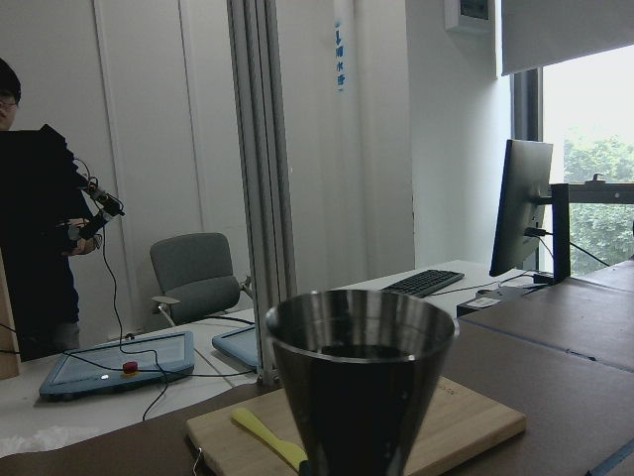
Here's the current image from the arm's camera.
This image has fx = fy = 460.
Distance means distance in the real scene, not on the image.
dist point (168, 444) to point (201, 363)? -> Roughly 48.9cm
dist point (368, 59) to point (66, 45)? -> Roughly 151.5cm
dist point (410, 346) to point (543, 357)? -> Roughly 67.6cm
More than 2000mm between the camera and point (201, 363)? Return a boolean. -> False
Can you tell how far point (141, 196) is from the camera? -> Roughly 238.2cm
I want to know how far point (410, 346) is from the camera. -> Roughly 14.0cm
